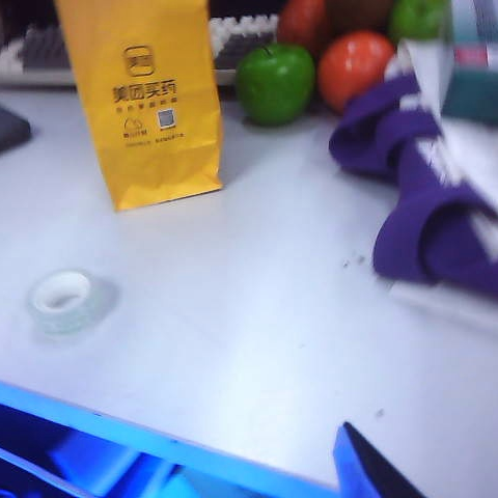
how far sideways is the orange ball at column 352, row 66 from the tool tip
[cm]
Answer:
14.2 centimetres right.
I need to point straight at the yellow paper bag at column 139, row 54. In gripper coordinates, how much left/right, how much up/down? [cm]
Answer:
3.8 centimetres left, 2.5 centimetres up.
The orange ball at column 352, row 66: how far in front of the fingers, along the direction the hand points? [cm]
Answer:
Approx. 40.3 centimetres.
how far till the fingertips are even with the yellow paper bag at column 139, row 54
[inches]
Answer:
Approx. 11.1 inches.
